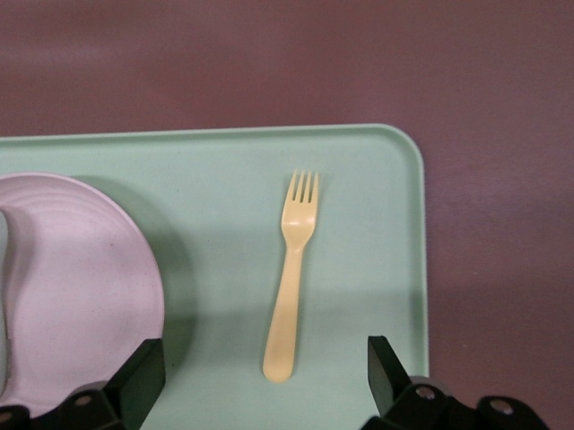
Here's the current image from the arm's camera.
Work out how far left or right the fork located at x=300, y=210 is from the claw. right: 2.0cm
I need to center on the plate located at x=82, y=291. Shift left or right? left
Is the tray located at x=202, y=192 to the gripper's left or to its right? left
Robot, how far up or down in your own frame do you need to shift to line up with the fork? up: 5.3cm
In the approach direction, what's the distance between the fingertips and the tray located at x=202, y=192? about 10.8cm
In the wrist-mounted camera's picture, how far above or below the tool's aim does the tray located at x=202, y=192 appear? up: 6.6cm
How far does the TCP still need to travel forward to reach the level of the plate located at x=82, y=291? about 9.7cm
